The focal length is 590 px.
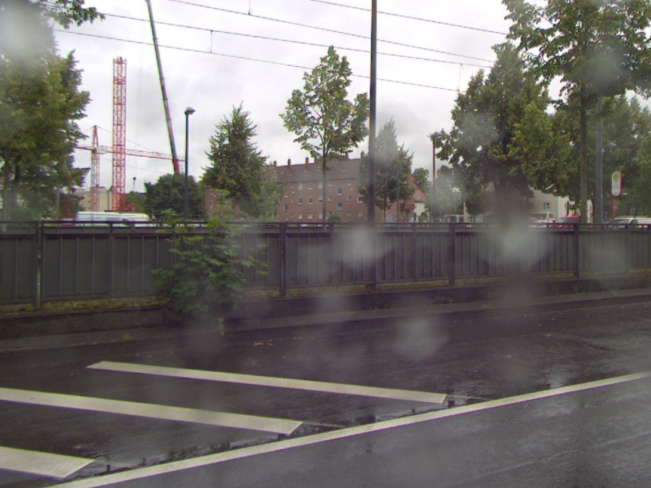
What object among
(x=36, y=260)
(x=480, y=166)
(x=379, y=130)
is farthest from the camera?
(x=480, y=166)

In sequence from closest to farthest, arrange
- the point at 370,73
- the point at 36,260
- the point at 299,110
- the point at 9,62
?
the point at 36,260 → the point at 370,73 → the point at 9,62 → the point at 299,110

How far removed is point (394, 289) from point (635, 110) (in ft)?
140

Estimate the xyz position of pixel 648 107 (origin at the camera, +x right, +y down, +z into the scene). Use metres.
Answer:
(24.98, -10.07, 43.33)

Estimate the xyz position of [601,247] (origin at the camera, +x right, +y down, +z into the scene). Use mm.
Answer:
(5221, 69, 10815)

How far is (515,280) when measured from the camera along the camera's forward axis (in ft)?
31.9

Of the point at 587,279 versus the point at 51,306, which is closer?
the point at 51,306

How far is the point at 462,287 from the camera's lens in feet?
29.8

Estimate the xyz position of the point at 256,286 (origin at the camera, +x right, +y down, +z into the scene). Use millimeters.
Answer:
(-883, 522, 7766)

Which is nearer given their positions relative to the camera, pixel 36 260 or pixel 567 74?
pixel 36 260

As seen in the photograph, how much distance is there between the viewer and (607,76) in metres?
10.8

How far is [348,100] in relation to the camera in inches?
838

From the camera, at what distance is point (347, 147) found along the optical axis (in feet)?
69.2

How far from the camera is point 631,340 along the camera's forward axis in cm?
1116

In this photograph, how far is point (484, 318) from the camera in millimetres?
8561

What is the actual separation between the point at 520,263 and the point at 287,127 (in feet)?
41.5

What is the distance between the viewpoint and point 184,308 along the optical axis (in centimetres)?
699

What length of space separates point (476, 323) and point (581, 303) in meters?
2.31

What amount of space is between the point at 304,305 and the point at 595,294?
5306mm

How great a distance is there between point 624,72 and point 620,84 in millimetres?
509

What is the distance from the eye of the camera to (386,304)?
848 centimetres

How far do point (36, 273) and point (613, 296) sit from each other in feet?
28.9

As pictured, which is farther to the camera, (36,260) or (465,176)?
(465,176)
